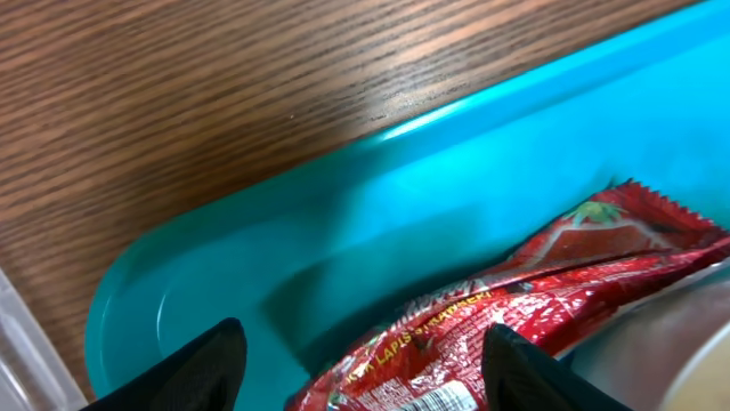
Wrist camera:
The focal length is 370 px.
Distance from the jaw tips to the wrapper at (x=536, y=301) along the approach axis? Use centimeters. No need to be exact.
In the gripper's forward direction, the gap from the tips to the wrapper at (x=536, y=301) measures 3 cm.
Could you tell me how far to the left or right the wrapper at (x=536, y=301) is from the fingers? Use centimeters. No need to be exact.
The lateral shift required before the jaws line up with the wrapper at (x=536, y=301) is 6 cm right.
